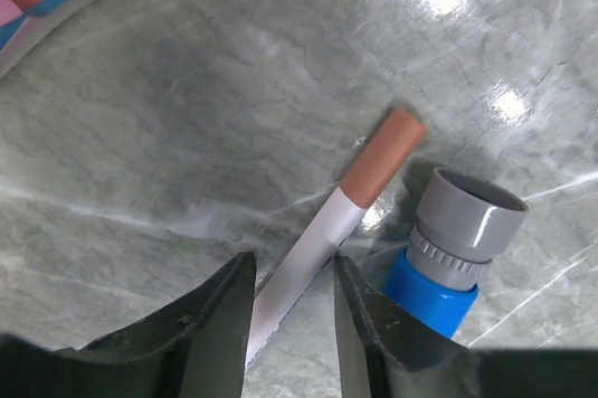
Query: Actual length of the brown cap at x=400, y=131, please. No need to be exact.
Result: About 0.03 m.
Query: Verify: width of the brown cap at x=400, y=131 > 0.028 m? Write 1 for yes and 0 for no.
Result: 0
